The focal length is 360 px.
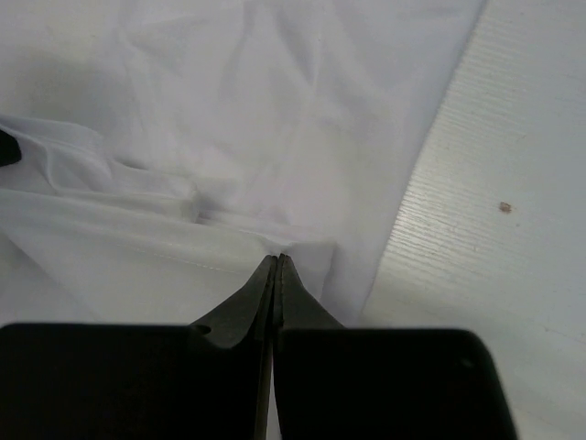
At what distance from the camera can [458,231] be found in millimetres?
192

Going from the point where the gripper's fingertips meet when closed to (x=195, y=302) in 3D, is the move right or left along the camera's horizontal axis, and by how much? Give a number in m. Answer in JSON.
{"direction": "left", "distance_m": 0.053}

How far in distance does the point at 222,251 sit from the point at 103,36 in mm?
174

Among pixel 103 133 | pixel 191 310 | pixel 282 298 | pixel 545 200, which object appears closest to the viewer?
pixel 282 298

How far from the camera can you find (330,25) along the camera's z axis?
0.702 feet

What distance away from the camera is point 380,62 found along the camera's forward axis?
0.678 ft

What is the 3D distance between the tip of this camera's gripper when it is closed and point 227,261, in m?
0.068

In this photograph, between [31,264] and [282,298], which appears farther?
[31,264]

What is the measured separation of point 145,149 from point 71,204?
0.056 meters

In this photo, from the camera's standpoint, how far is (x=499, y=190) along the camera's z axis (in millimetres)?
190

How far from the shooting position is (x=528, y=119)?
7.47 inches

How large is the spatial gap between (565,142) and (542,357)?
112 millimetres

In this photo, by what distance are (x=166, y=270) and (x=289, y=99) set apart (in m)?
0.128

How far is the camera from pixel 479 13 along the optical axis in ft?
0.650

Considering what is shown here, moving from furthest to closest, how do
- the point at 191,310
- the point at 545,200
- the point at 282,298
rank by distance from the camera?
the point at 191,310 > the point at 545,200 > the point at 282,298

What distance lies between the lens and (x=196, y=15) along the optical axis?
0.759ft

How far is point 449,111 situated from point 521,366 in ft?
0.458

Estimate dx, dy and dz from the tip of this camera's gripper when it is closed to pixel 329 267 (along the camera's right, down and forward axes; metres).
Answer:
(0.027, 0.007, 0.054)

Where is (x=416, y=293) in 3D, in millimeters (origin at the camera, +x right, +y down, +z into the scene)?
(67, 37, 194)

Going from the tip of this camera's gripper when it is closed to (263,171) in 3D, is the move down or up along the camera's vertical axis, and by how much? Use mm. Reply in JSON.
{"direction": "up", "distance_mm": 49}

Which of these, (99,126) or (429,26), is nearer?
(429,26)

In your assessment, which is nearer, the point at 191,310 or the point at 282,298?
the point at 282,298

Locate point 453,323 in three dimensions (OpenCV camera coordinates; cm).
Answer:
(8.5, 5.2, 18.9)

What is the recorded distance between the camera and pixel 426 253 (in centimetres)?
19.4

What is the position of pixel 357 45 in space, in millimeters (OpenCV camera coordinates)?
(38, -106, 210)

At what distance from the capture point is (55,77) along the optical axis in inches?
9.80

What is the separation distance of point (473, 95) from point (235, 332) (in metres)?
0.190
